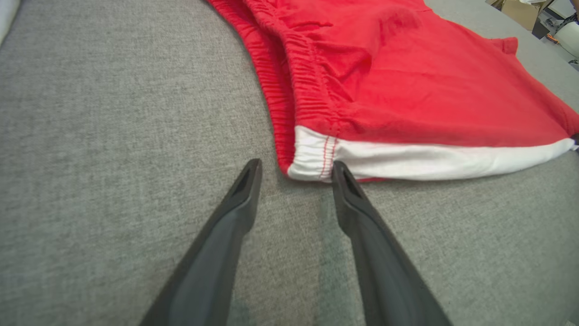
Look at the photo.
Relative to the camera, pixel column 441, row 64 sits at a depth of 17.3 centimeters.
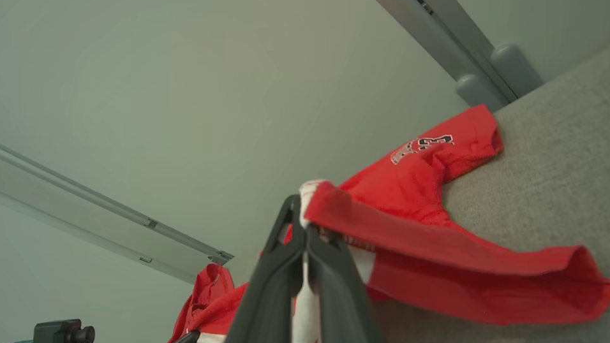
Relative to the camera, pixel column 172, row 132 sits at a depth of 62.8 centimeters.
